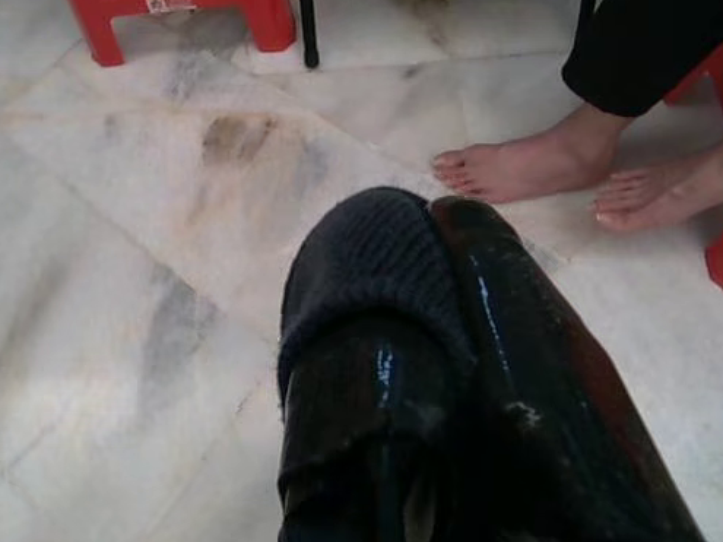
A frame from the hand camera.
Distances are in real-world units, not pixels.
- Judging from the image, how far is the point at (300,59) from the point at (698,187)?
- 23.1 inches.
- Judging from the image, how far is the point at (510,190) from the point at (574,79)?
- 6.8 inches.
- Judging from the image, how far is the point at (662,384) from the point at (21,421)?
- 31.0 inches.
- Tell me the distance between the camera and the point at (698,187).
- 26.9 inches.
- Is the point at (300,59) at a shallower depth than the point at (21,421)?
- No.
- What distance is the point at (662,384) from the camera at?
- 28.7 inches.
